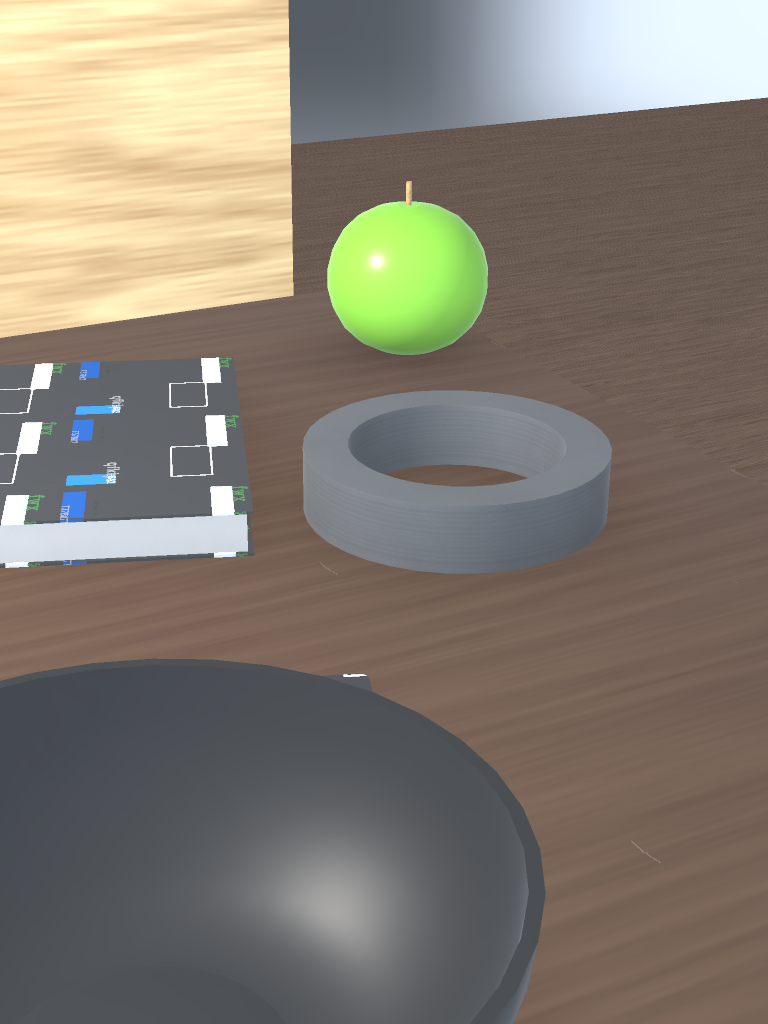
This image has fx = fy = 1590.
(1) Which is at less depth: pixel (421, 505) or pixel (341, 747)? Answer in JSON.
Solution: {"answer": "pixel (341, 747)"}
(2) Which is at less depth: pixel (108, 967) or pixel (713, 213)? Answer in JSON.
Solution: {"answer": "pixel (108, 967)"}
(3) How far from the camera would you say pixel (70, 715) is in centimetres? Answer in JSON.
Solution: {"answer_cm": 35.4}
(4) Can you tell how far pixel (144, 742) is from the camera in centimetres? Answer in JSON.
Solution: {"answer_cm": 35.8}
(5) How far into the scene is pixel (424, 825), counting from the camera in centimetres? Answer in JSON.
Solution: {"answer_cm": 33.3}
